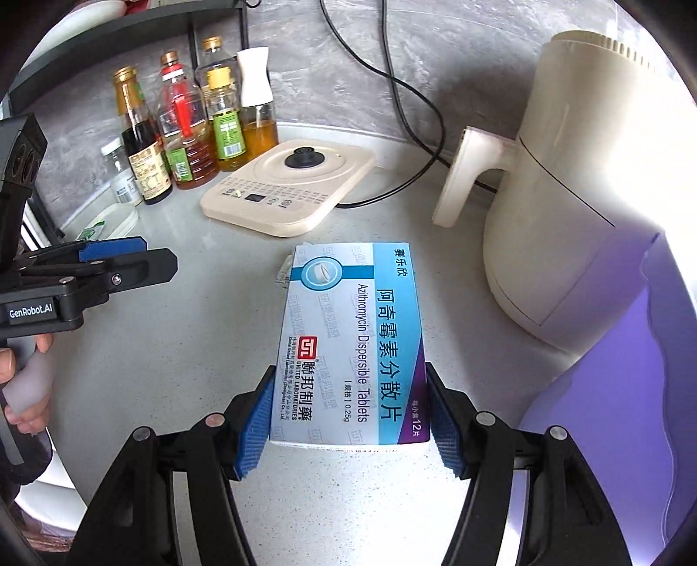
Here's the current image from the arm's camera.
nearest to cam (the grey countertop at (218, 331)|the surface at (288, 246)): grey countertop at (218, 331)
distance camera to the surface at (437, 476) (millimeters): 144
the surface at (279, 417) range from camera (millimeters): 97
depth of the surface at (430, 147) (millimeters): 337
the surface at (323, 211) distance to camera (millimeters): 272
